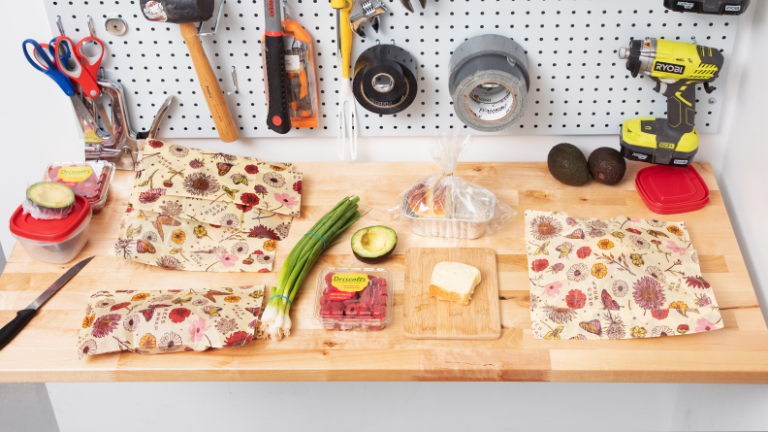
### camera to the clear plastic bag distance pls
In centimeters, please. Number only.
127

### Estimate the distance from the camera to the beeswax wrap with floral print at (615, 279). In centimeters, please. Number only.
117

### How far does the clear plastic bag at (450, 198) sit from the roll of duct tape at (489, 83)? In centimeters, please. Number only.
19

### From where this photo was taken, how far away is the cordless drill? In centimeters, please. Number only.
125

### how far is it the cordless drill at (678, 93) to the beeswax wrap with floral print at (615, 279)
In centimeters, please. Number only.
31

